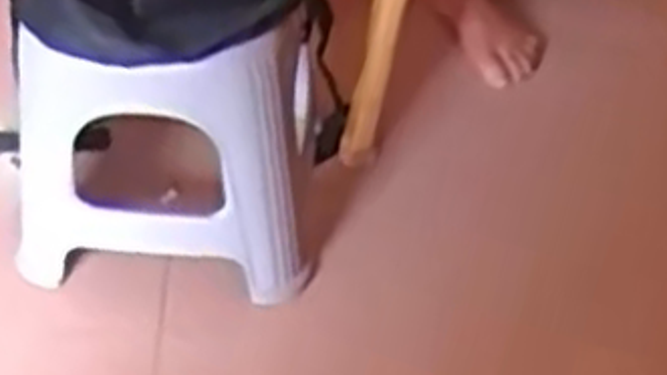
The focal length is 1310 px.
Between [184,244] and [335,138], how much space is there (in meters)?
0.328

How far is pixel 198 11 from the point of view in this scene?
1.202 metres

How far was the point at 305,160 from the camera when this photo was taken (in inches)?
59.89

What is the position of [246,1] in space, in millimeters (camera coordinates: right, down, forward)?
(-80, -172, 1206)

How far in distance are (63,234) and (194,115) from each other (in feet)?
0.776

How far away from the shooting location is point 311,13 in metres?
1.305

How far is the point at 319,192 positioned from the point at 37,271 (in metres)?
0.335

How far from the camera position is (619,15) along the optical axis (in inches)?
68.54

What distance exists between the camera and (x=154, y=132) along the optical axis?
1.459 m

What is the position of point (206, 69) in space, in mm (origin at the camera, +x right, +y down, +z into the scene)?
(-115, -107, 1181)

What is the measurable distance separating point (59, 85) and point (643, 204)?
2.842 ft

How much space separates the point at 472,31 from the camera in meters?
1.663

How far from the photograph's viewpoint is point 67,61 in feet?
3.955

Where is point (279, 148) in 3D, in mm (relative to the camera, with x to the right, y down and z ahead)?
(-53, -38, 1270)

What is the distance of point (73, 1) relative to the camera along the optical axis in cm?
117.8

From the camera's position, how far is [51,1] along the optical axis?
46.77 inches
